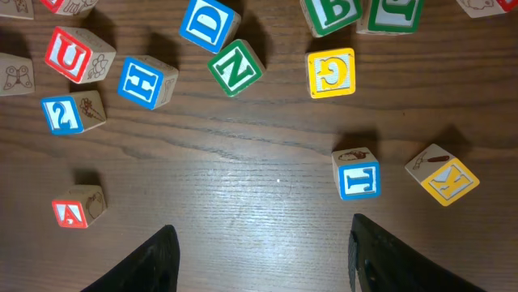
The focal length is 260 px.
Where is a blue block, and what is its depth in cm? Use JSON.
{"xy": [141, 77], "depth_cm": 18.9}
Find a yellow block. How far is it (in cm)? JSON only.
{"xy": [452, 181], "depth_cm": 19.2}
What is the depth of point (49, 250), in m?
0.300
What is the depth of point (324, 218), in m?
0.249
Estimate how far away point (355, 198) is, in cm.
20.5
